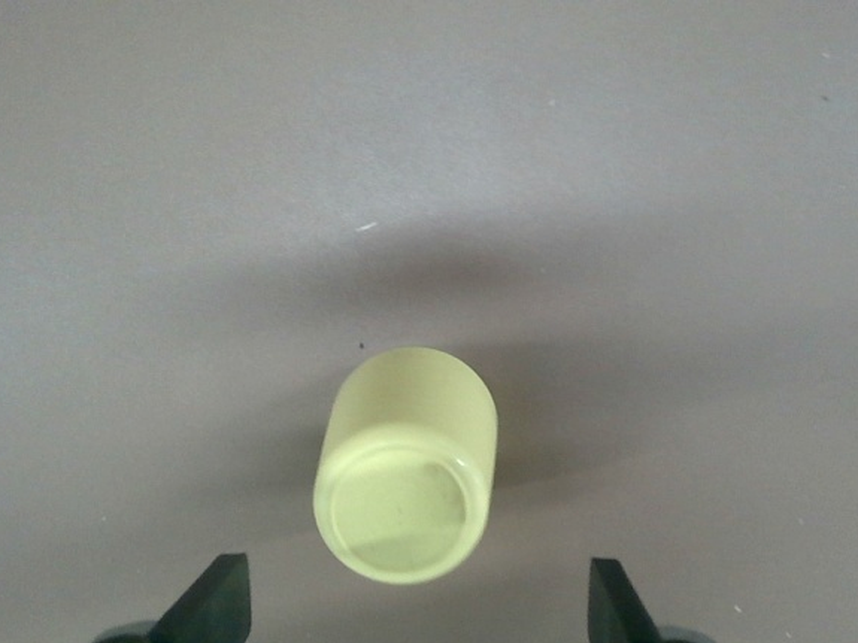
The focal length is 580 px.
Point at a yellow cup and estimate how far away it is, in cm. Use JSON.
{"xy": [408, 455], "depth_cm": 17.9}
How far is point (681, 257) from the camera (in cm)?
25.4
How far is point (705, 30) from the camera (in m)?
0.234
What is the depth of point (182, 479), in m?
0.269
